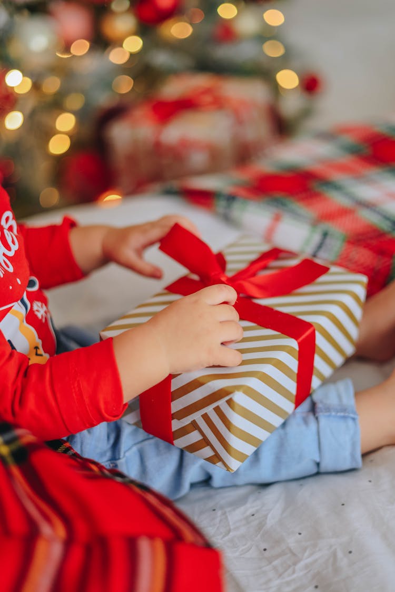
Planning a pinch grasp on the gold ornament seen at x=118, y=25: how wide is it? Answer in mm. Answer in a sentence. The estimated width of the gold ornament seen at x=118, y=25 is 72 millimeters.
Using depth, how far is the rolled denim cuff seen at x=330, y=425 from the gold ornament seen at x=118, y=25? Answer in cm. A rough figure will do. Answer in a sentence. From the rolled denim cuff seen at x=330, y=425 to the gold ornament seen at x=118, y=25 it is 103 centimeters.
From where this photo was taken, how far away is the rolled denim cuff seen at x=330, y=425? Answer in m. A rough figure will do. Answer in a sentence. The distance from the camera to the rolled denim cuff seen at x=330, y=425 is 0.90 meters.
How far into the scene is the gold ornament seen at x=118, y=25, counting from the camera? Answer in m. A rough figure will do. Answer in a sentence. In camera coordinates, the gold ornament seen at x=118, y=25 has a depth of 1.64 meters.
